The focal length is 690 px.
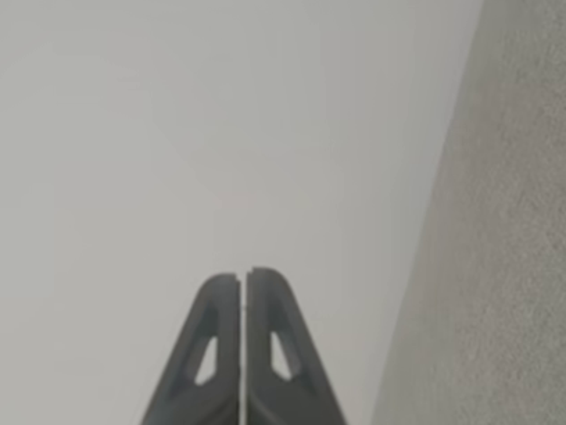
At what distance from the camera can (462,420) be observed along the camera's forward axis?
378 mm

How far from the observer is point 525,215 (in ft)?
1.026

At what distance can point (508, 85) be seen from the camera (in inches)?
13.33

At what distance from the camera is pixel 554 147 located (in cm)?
28.8
